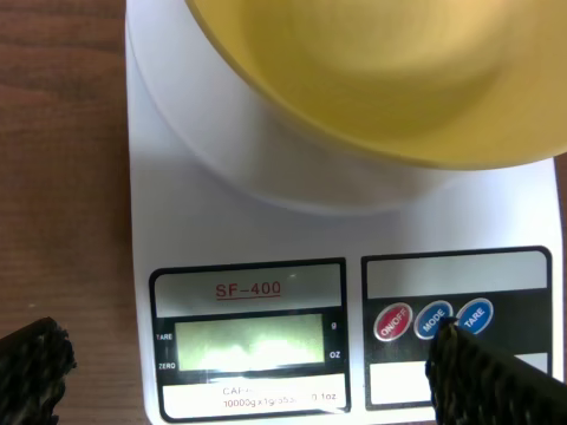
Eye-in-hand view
pixel 102,262 distance to camera:
14.8cm
farther target (pixel 21,184, pixel 542,132):
Pixel 21,184
pixel 280,215 depth estimate:
13.3cm
measured depth of pixel 17,155:
14.7cm
pixel 560,37 camera depth:
11.1cm
pixel 475,384 depth:
8.5cm
